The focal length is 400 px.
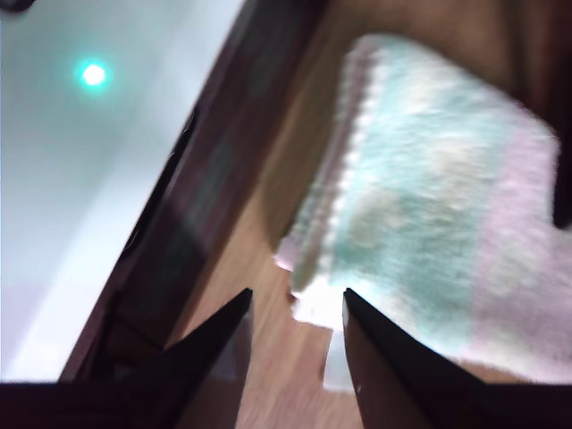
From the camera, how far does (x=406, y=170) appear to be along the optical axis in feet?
0.57

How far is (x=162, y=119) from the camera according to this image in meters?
0.15

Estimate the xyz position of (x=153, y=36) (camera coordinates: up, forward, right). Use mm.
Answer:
(66, 148, -51)

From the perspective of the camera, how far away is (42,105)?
13.5 cm

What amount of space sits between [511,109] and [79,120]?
18.4cm

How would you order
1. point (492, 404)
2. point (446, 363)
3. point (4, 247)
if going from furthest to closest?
point (4, 247) > point (446, 363) > point (492, 404)

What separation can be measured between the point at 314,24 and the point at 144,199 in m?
0.10

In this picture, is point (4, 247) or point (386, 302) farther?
point (386, 302)

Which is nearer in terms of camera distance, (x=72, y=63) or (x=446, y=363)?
(x=446, y=363)

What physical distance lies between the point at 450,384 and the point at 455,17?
0.610 ft

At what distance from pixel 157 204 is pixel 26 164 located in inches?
1.69

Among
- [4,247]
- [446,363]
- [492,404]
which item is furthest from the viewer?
[4,247]

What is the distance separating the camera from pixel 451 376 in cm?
7.9

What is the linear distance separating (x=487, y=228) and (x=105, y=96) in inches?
6.86

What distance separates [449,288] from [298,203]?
0.07m

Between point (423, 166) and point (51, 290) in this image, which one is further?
point (423, 166)

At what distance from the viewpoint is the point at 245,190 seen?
0.533ft

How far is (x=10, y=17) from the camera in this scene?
0.427 ft

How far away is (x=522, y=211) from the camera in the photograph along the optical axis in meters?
0.20

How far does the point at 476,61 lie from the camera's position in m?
0.20

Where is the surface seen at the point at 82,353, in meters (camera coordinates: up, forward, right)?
(-0.048, 0.142, -0.073)

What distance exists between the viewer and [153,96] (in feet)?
0.49

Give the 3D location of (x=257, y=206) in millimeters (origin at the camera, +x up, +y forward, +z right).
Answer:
(4, 164, -14)
